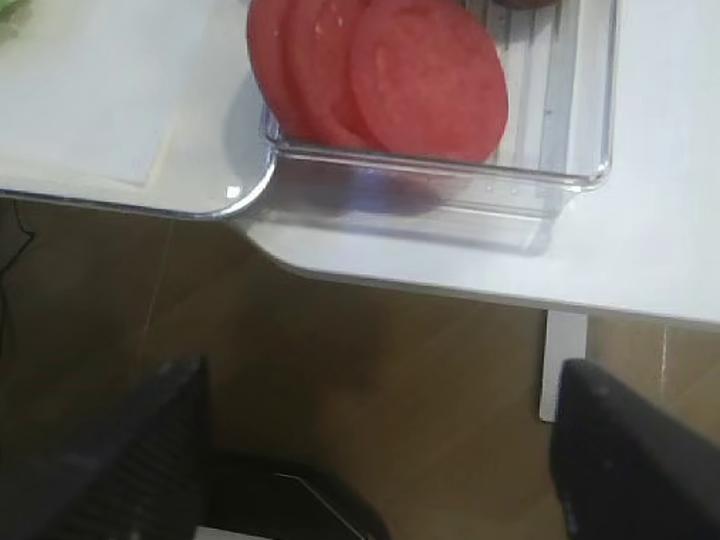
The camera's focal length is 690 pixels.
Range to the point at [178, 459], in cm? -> 10.8
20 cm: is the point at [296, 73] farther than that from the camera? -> yes
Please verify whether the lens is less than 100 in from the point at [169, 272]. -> yes
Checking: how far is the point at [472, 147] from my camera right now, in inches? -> 11.5
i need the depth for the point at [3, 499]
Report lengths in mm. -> 74
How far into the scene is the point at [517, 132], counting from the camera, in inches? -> 12.2
